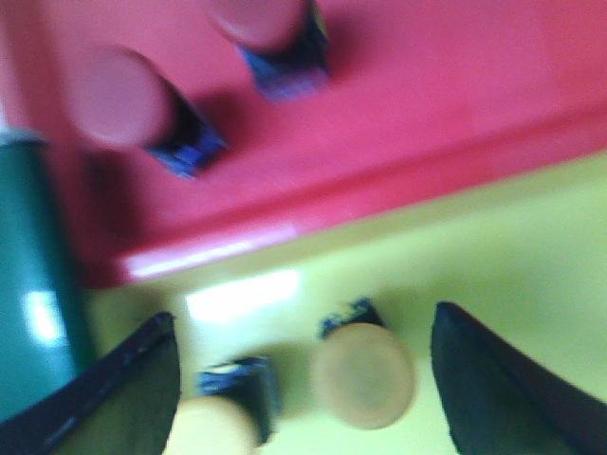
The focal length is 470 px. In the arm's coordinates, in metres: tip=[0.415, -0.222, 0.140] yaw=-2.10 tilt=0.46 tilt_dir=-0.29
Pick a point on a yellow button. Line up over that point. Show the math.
Yellow button: at (363, 370)
Going straight down, the gripper lands at: (339, 298)
Offset right in the image ≈ 0.012 m
Offset up in the image ≈ -0.019 m
Image right, in the arm's axes = (cos(yaw), sin(yaw)) = (cos(-2.10), sin(-2.10)) = (-0.505, -0.863)
Image up, in the arm's axes = (-sin(yaw), cos(yaw)) = (0.863, -0.505)
Move = offset right * image right + offset up * image up = 0.012 * (-0.505, -0.863) + (-0.019) * (0.863, -0.505) = (-0.022, -0.001) m
New position = tip + move = (0.415, -0.222) + (-0.022, -0.001) = (0.393, -0.223) m
Distance to move = sqrt((-0.022)^2 + (-0.001)^2) = 0.022 m
Lined up to begin with (within 0.02 m)? 0.022 >= 0.02, so no
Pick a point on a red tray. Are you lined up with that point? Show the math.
Red tray: at (451, 97)
Going straight down, the gripper lands at: (339, 298)
Offset right in the image ≈ 0.061 m
Offset up in the image ≈ 0.100 m
Image right, in the arm's axes = (cos(yaw), sin(yaw)) = (cos(-2.10), sin(-2.10)) = (-0.505, -0.863)
Image up, in the arm's axes = (-sin(yaw), cos(yaw)) = (0.863, -0.505)
Move = offset right * image right + offset up * image up = 0.061 * (-0.505, -0.863) + 0.100 * (0.863, -0.505) = (0.055, -0.103) m
New position = tip + move = (0.415, -0.222) + (0.055, -0.103) = (0.470, -0.325) m
Distance to move = sqrt(0.055^2 + (-0.103)^2) = 0.117 m
Lined up (within 0.02 m)? 0.117 >= 0.02, so no
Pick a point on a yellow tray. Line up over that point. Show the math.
Yellow tray: at (513, 250)
Going straight down, the gripper lands at: (339, 298)
Offset right in the image ≈ 0.087 m
Offset up in the image ≈ 0.022 m
Image right, in the arm's axes = (cos(yaw), sin(yaw)) = (cos(-2.10), sin(-2.10)) = (-0.505, -0.863)
Image up, in the arm's axes = (-sin(yaw), cos(yaw)) = (0.863, -0.505)
Move = offset right * image right + offset up * image up = 0.087 * (-0.505, -0.863) + 0.022 * (0.863, -0.505) = (-0.025, -0.086) m
New position = tip + move = (0.415, -0.222) + (-0.025, -0.086) = (0.390, -0.308) m
Distance to move = sqrt((-0.025)^2 + (-0.086)^2) = 0.090 m
Lined up to begin with (within 0.02 m)? 0.090 >= 0.02, so no
